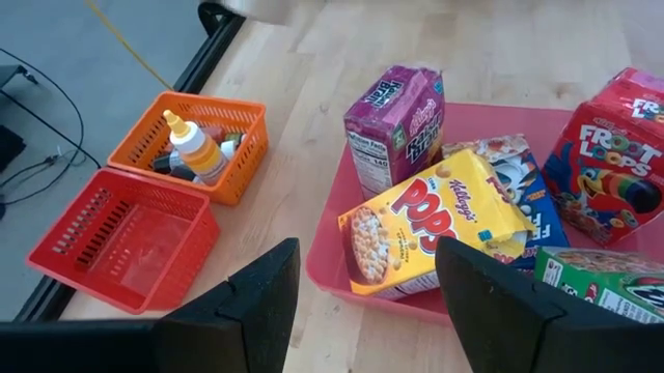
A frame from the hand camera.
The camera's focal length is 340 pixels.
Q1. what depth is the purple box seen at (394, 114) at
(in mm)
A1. 228 mm.

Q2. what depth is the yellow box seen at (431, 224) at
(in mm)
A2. 234 mm.

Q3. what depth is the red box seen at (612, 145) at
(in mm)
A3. 210 mm.

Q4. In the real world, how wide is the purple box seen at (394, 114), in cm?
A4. 8.0 cm.

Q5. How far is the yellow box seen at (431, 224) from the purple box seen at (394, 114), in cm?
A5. 8.0 cm.

